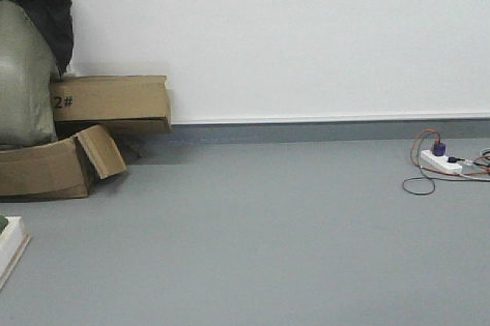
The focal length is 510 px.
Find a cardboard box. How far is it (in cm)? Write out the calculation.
Position in the image: (128, 104)
Edges: (109, 77), (110, 133)
Size in the image = sqrt((110 - 109)^2 + (133 - 77)^2) = 56 px
Physical size: about 24.5 cm
Distance = focal length * physical size / size in the image = 510 * 24.5 / 56 = 223.1 cm
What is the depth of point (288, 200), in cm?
207.7
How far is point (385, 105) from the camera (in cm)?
250.3
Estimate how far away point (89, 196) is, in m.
2.156
